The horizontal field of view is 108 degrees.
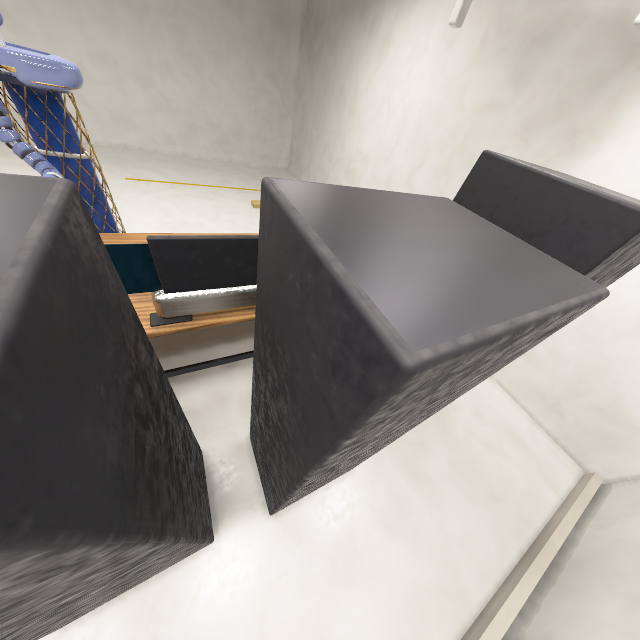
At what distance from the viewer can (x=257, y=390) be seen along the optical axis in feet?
3.597

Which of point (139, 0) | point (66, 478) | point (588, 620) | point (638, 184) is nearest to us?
point (66, 478)

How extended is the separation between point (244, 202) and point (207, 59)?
10.620 ft

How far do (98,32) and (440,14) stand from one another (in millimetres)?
5899

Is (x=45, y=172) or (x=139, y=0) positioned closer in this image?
(x=45, y=172)

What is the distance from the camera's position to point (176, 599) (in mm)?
1240

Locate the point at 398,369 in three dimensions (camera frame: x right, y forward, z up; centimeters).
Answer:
(8.5, 24.7, -5.3)

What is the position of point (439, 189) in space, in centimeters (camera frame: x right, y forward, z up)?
(164.9, 315.2, 180.0)

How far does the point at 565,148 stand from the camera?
2088 millimetres

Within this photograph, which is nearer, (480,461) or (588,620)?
(588,620)

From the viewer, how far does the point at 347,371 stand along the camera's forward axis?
0.339m

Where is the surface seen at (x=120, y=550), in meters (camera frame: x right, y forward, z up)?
(-0.338, 0.387, -0.390)

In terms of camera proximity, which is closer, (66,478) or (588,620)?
(66,478)

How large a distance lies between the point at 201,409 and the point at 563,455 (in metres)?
3.676

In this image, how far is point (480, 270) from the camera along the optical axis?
1.457ft

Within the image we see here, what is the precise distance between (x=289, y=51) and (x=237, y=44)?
1.196 metres

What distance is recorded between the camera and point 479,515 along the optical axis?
1.854 metres

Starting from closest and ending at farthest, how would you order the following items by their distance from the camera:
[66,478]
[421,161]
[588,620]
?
[66,478], [588,620], [421,161]

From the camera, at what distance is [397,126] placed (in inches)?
139.92

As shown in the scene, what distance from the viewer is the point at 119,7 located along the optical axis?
13.431 ft

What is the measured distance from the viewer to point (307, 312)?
0.430m

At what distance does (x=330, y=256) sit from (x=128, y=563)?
0.829 meters

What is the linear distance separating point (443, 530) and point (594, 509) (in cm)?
148.1
